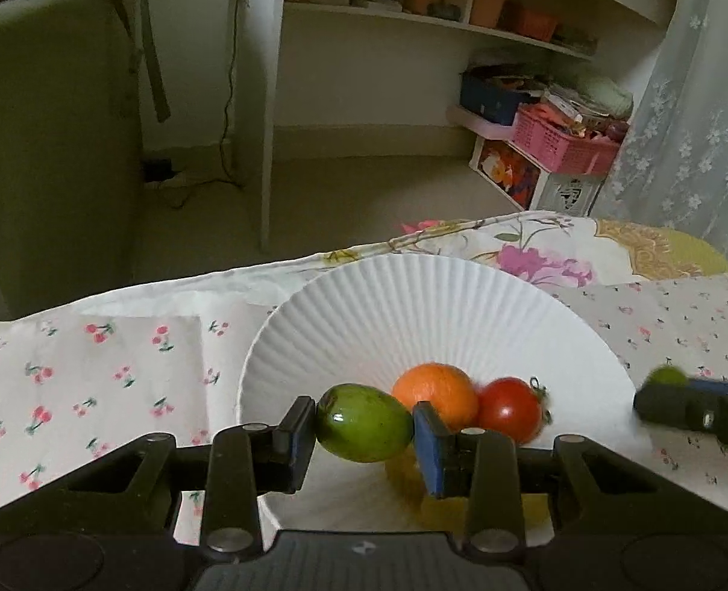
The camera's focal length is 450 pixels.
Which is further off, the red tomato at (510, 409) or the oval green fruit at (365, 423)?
The red tomato.
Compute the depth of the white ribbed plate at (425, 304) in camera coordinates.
26.8 cm.
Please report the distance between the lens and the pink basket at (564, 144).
96.5 cm.
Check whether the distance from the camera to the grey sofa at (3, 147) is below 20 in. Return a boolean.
True
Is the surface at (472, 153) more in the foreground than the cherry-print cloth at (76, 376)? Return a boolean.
False
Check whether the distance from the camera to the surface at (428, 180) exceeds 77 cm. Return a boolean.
True
